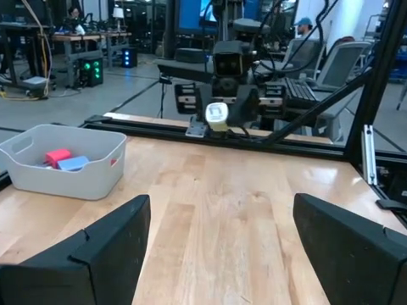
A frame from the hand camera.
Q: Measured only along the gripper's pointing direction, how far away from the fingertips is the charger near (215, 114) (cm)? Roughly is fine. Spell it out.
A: twenty-nine centimetres
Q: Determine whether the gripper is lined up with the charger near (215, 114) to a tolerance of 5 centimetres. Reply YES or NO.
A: YES
